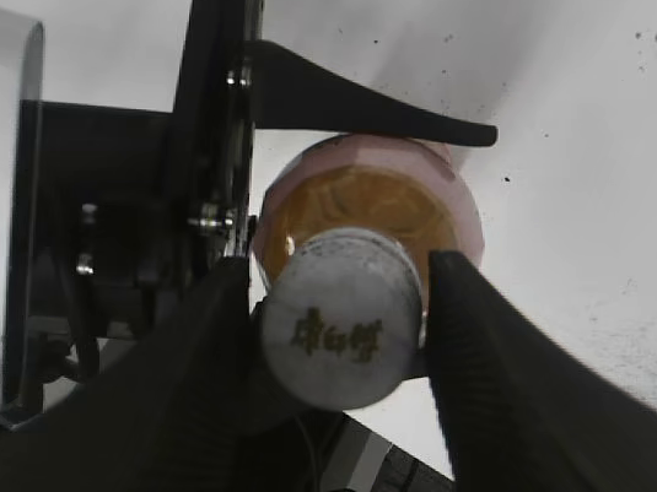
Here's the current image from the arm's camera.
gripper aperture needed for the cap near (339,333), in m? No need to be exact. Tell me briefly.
A gripper closing on the cap near (339,333) needs an opening of about 0.03 m.
